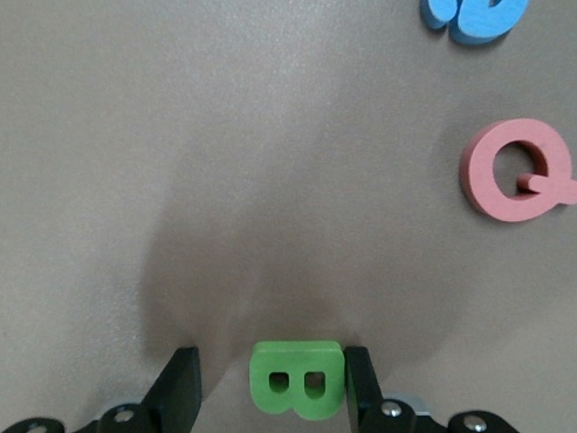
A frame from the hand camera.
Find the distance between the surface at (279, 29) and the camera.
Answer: 141 millimetres.
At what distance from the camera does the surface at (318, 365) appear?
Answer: 147 millimetres.
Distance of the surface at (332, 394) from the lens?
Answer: 148 millimetres.
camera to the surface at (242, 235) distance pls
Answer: 151 millimetres.
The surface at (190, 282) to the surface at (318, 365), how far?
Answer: 50 millimetres.
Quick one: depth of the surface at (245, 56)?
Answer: 142 millimetres.
